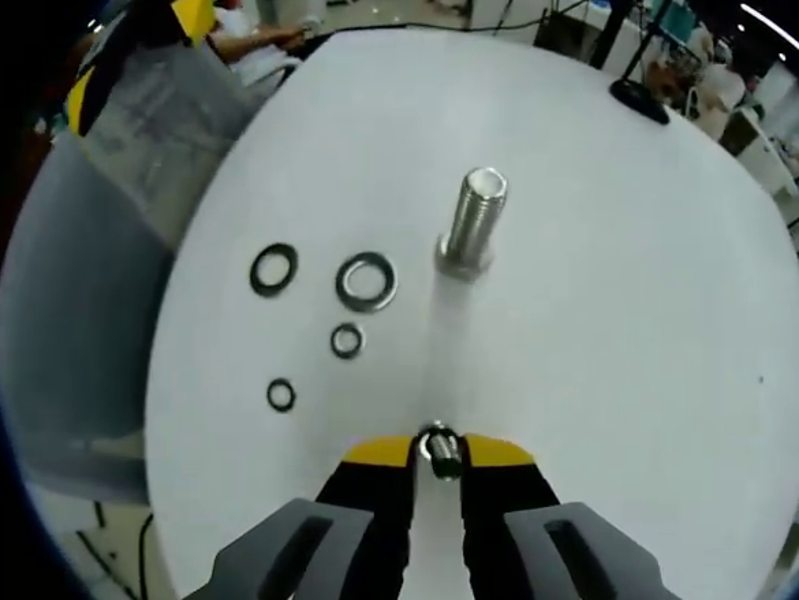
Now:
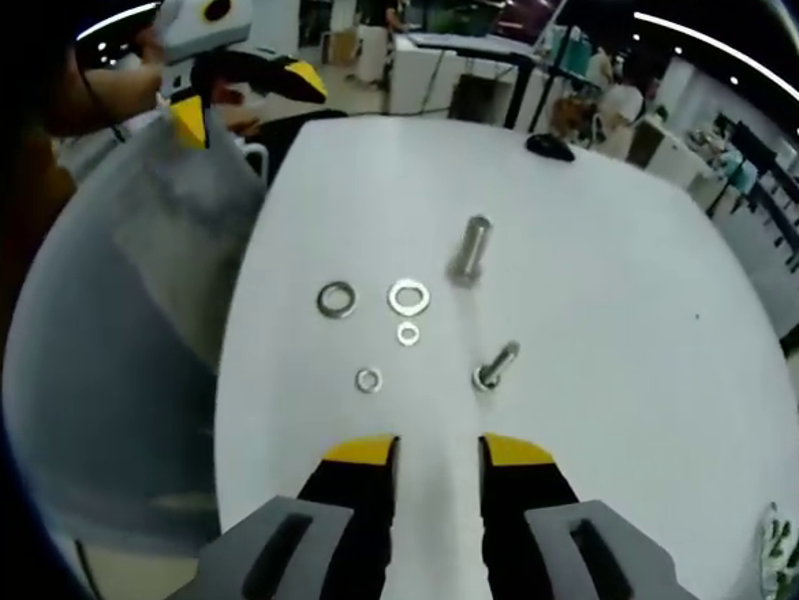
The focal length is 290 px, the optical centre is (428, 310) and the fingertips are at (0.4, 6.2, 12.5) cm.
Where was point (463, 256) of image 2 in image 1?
[462, 233]
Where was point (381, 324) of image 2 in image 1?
[318, 317]
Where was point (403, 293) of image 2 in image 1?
[362, 274]
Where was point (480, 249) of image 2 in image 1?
[485, 227]
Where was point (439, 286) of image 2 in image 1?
[420, 271]
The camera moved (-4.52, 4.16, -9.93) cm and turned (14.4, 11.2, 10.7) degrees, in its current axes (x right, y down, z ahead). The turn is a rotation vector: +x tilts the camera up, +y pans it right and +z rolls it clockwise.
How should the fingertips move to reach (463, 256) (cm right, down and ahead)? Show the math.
Same point in image 1: (462, 233)
Lens distortion: small
Corrected for the turn = (462, 233) rotated by (-14.4, -11.2, -10.7) degrees = (397, 308)
Parallax in x = 397 - 463 = -66 px
Pixels from centre = 397 - 428 = -31 px
Depth = (focal length × move right - pixels from centre × move ahead) / parallax = (290 × (-4.52) - (-31) × (-9.93)) / (-66) = (-1310.8 - 307.83) / (-66) = -1618.63 / (-66) = 24.5 cm
Right of the camera = (x - centre x) × depth / focal length = (463 - 428) × 24.5 / 290 = 3.0 cm
Down from the camera = (y - centre y) × depth / focal length = (256 - 310) × 24.5 / 290 = -4.6 cm
From the fingertips = (right, down, depth) - fingertips = (3.0, -4.6, 24.5) - (0.4, 6.2, 12.5) = (2.6, -10.8, 12.0) cm
Between the fingers? no
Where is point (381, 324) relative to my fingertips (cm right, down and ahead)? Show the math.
Same point in image 1: (318, 317)
Lens distortion: small
Corrected for the turn = (318, 317) rotated by (-14.4, -11.2, -10.7) degrees = (250, 426)
Parallax in x = 250 - 381 = -131 px
Pixels from centre = 250 - 428 = -178 px
Depth = (focal length × move right - pixels from centre × move ahead) / parallax = (290 × (-4.52) - (-178) × (-9.93)) / (-131) = (-1310.8 - 1767.54) / (-131) = -3078.34 / (-131) = 23.5 cm
Right of the camera = (x - centre x) × depth / focal length = (381 - 428) × 23.5 / 290 = -3.8 cm
Down from the camera = (y - centre y) × depth / focal length = (324 - 310) × 23.5 / 290 = 1.1 cm
From the fingertips = (right, down, depth) - fingertips = (-3.8, 1.1, 23.5) - (0.4, 6.2, 12.5) = (-4.2, -5.1, 11.0) cm
Between the fingers? no
